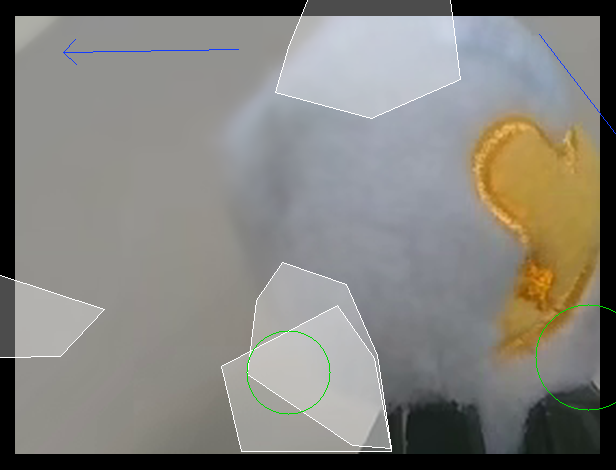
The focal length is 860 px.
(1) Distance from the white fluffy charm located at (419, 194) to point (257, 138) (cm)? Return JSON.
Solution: {"result_cm": 2.0}
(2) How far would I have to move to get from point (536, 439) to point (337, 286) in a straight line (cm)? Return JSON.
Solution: {"result_cm": 2.3}
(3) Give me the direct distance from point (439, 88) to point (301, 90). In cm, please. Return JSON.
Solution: {"result_cm": 1.4}
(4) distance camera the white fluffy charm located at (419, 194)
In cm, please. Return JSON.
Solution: {"result_cm": 7.9}
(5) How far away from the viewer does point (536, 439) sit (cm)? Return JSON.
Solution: {"result_cm": 7.3}
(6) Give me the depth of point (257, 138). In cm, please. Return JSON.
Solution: {"result_cm": 9.0}
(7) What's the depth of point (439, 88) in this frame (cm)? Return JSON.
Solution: {"result_cm": 8.3}
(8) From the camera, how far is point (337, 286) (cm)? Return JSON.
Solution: {"result_cm": 8.0}
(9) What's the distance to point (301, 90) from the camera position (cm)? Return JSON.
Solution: {"result_cm": 8.8}
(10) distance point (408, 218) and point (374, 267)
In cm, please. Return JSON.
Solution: {"result_cm": 0.6}
